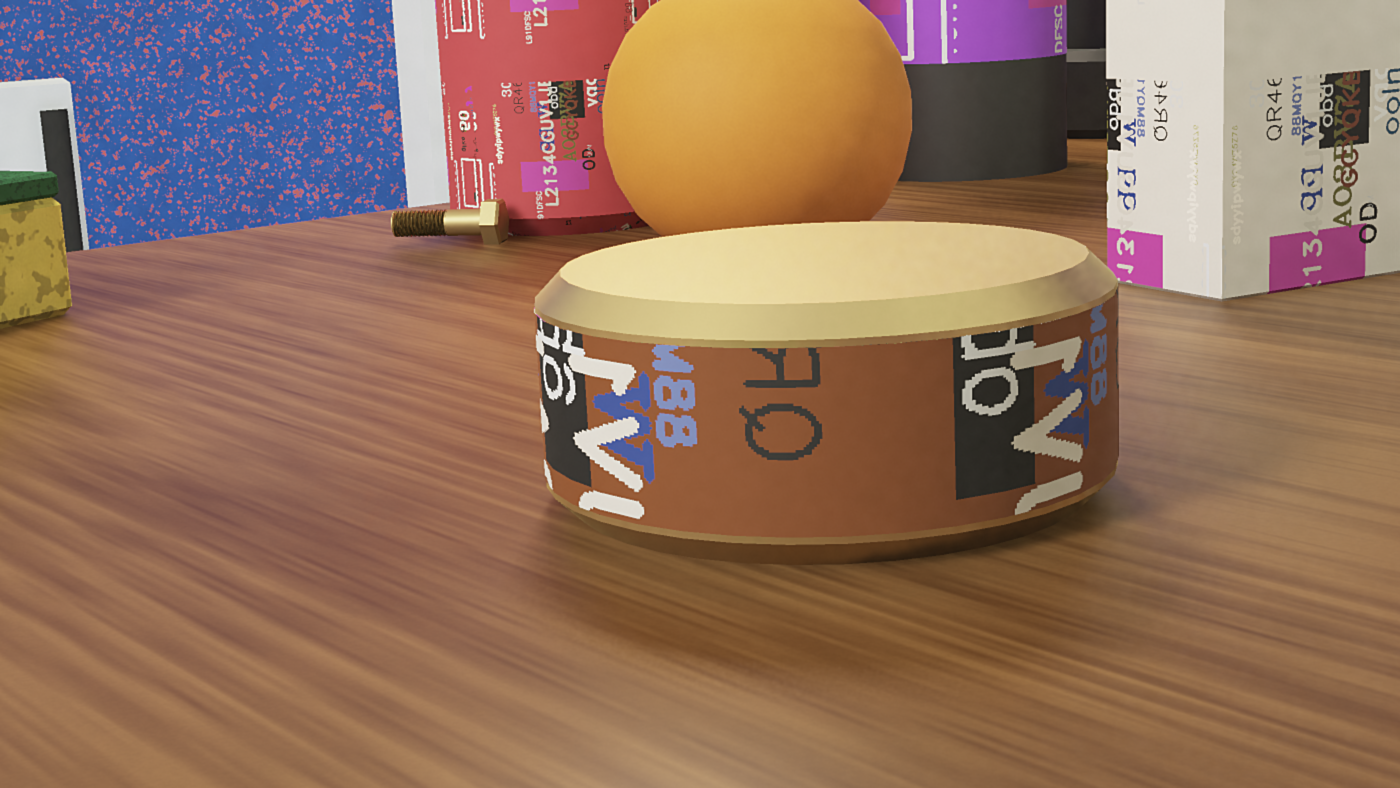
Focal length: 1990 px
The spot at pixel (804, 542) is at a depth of 26 centimetres.
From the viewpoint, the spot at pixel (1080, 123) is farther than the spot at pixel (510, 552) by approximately 52 centimetres.
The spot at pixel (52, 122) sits 198 centimetres from the camera.
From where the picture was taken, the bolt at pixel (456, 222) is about 58 centimetres away.
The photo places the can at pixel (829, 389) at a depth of 25 centimetres.
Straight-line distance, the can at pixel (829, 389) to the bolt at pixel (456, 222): 34 centimetres.
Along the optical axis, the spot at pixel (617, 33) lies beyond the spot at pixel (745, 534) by 32 centimetres.
